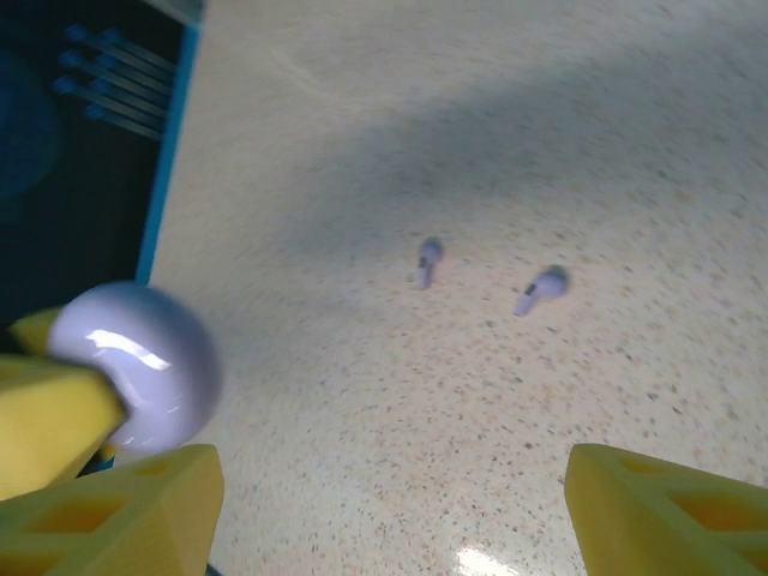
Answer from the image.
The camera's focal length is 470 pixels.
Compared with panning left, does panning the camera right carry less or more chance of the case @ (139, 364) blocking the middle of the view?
less
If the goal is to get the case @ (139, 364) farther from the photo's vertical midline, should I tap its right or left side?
right
